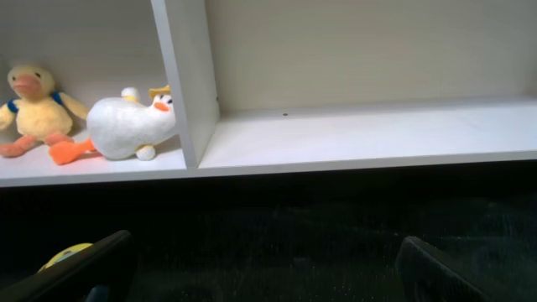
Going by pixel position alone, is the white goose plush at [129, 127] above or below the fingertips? above
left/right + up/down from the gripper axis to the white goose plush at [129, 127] 16.3 centimeters to the left / 4.9 centimeters down
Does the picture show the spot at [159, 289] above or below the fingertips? below
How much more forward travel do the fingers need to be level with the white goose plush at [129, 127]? approx. 21.7 centimeters
